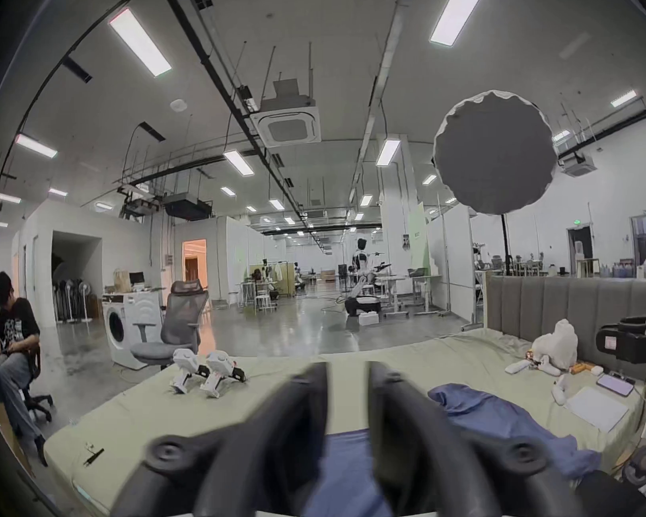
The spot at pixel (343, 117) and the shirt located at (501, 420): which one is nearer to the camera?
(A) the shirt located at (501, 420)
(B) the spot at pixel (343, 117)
A

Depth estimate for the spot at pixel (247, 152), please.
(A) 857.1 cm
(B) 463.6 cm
B

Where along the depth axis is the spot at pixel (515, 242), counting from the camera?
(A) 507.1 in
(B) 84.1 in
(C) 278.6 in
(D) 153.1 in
C

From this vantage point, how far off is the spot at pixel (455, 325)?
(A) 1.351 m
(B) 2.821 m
B

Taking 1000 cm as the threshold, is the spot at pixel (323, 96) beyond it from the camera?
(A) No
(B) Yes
A

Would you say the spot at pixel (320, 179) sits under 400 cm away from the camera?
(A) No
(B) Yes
A

